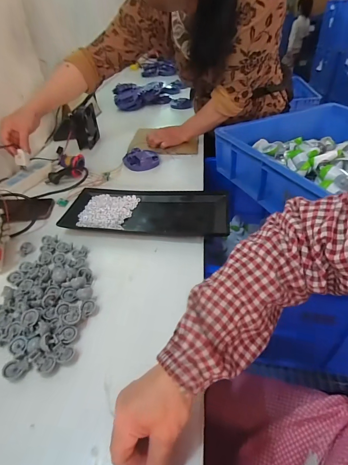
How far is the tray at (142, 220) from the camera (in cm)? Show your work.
Edges: (62, 215), (229, 219)
Physical size ≈ 37.1 cm
Size in the image = √((229 − 62)² + (219 − 215)²) = 167 px
Focal length ≈ 270 px
Distance from the camera = focal length × physical size / size in the image = 270 × 37.1 / 167 = 60.0 cm
